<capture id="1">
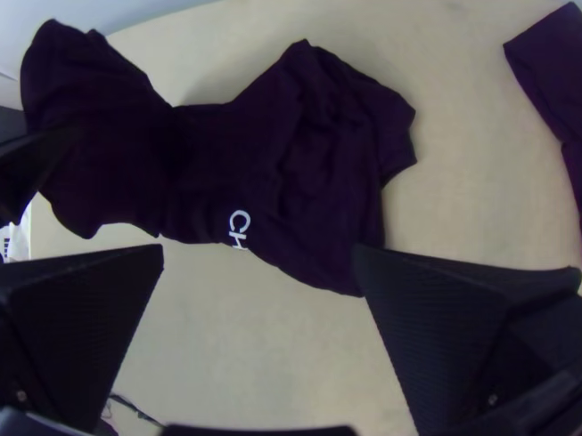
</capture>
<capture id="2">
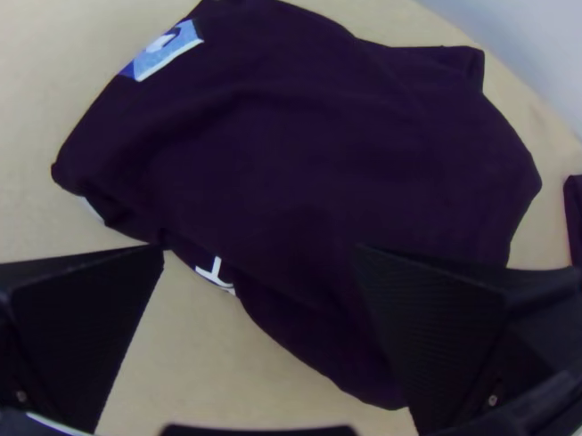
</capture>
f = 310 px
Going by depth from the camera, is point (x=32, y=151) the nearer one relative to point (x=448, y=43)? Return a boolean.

true

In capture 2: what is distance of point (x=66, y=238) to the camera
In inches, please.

Its depth is about 7.3 in.

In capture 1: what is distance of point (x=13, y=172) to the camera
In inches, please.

5.4 in, roughly.

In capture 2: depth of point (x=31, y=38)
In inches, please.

7.9 in from the camera.

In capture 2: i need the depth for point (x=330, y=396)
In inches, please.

Approximately 7.8 in.

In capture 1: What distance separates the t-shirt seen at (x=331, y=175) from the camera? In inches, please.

Approximately 12.8 in.

